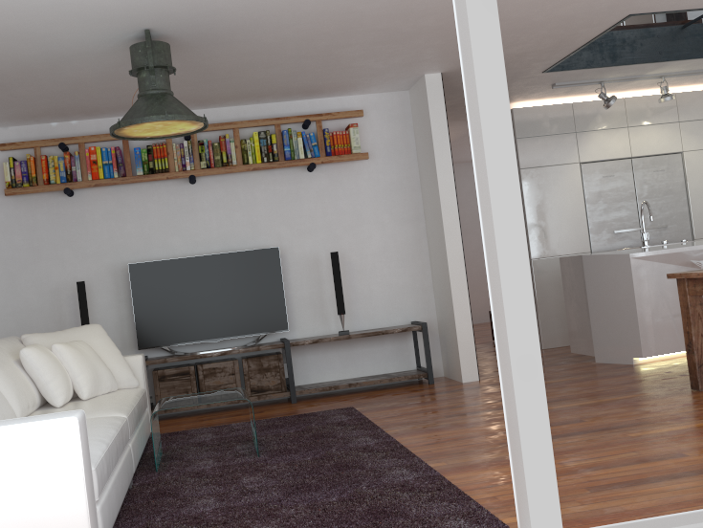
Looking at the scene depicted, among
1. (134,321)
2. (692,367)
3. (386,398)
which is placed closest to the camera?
(692,367)

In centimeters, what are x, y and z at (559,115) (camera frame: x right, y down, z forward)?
(210, -151, 869)

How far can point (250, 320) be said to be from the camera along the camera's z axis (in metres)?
6.93

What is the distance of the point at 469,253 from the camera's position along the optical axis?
13258 millimetres

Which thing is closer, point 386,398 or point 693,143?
point 386,398

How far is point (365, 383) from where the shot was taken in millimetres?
6915

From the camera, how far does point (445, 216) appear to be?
6.87 m

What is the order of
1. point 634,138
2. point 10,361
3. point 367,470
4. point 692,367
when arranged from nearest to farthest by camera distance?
1. point 367,470
2. point 10,361
3. point 692,367
4. point 634,138

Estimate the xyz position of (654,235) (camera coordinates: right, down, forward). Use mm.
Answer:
(3101, -289, 8826)

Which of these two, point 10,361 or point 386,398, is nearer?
point 10,361

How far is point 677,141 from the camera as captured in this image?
29.2 feet

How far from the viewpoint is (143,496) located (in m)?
4.05

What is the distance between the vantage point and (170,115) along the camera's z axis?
4.69 meters

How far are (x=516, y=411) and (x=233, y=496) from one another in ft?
6.41

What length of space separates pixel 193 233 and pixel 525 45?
303 centimetres

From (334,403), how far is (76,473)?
3.85m

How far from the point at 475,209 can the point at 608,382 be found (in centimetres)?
745

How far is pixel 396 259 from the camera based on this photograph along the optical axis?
735cm

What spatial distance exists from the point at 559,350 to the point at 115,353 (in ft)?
14.9

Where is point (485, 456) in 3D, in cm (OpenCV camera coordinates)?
(65, 94, 418)

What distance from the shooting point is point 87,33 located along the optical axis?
4.76 meters

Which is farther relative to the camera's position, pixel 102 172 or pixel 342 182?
pixel 342 182

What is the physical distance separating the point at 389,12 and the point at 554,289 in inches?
169
